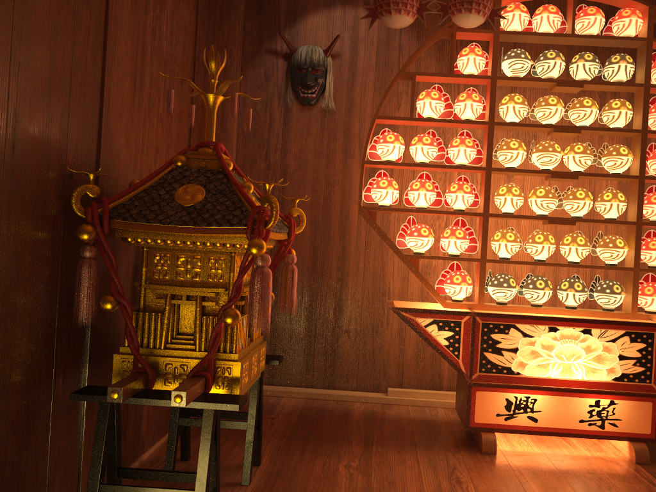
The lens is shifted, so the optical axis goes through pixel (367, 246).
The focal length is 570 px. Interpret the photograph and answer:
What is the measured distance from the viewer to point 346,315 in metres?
3.36

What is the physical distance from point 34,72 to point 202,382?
0.91 m

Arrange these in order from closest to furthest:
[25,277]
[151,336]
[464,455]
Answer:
1. [25,277]
2. [151,336]
3. [464,455]

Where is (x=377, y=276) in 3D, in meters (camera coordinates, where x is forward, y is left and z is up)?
(3.36, -0.06, -0.18)

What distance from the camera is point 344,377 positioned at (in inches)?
132

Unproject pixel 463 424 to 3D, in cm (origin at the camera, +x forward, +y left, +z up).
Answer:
(265, -45, -84)

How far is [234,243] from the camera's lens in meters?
1.66

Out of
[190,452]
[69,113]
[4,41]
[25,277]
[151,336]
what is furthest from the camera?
[190,452]

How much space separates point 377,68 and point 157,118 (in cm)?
155

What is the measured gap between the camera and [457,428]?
2854 mm

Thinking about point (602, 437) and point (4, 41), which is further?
point (602, 437)

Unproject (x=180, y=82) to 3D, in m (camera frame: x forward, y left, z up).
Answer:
(2.42, 0.80, 0.70)

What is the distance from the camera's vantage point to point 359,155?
3.36 m

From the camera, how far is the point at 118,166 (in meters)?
1.87

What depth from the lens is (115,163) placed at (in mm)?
1854

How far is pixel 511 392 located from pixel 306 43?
2.27 m

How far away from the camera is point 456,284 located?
2715mm

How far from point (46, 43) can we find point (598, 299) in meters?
2.46

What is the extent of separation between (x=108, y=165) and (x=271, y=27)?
1900mm

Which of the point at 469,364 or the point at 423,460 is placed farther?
the point at 469,364

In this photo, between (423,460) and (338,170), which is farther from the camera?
(338,170)

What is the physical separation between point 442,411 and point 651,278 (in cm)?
129

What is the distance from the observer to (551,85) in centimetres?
276
